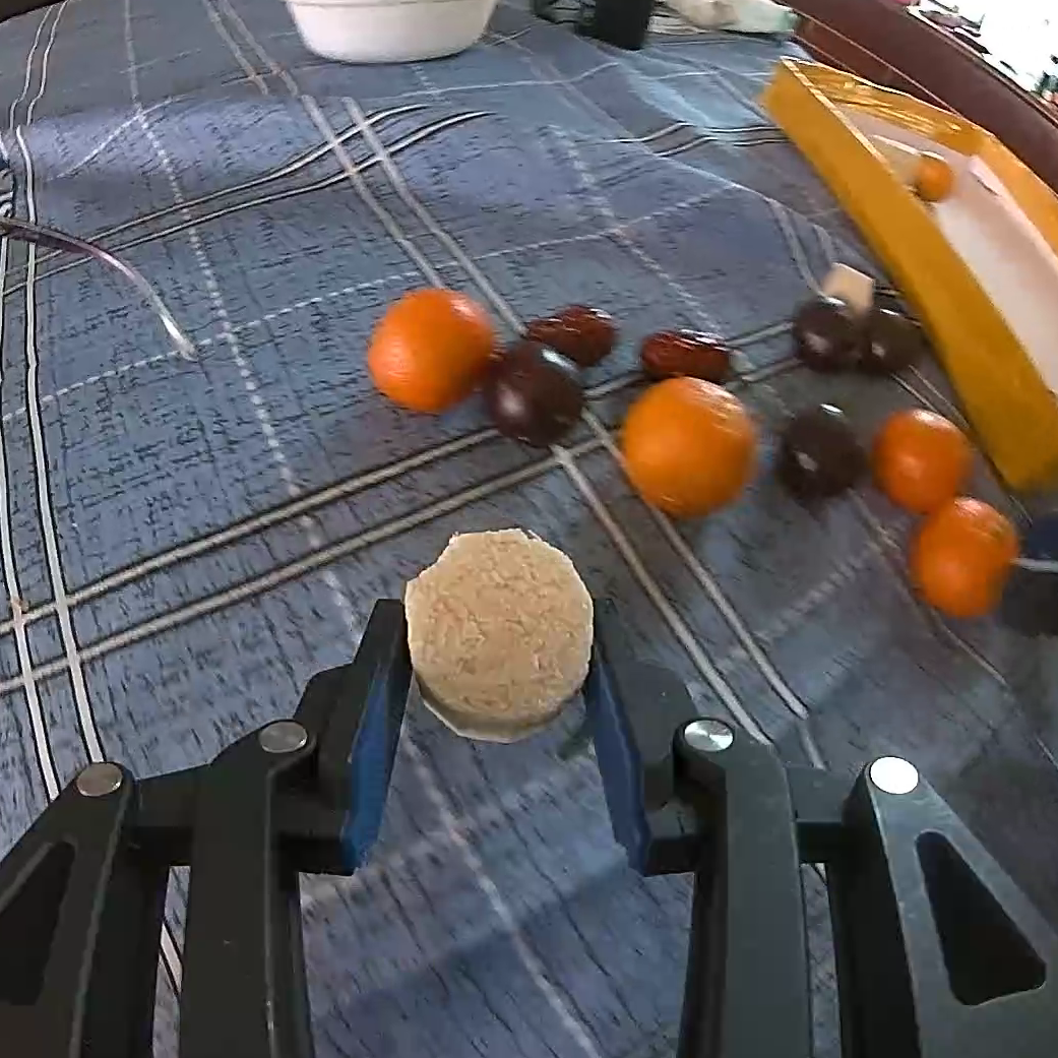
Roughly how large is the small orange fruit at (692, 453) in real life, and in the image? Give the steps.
Actual span: about 3.6 cm
Edges: (651, 387), (724, 503)
Span in pixels = sqrt((724 - 651)^2 + (503 - 387)^2) = 137 px
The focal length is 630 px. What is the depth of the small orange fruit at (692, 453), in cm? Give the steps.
Depth = focal length * actual span / span in pixels = 630 * 3.6 / 137 = 16.6 cm
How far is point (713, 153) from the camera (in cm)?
29.9
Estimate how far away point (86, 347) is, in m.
0.17
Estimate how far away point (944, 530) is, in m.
0.15
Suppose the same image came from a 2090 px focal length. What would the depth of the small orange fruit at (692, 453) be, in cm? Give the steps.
Depth = focal length * actual span / span in pixels = 2090 * 3.6 / 137 = 54.9 cm
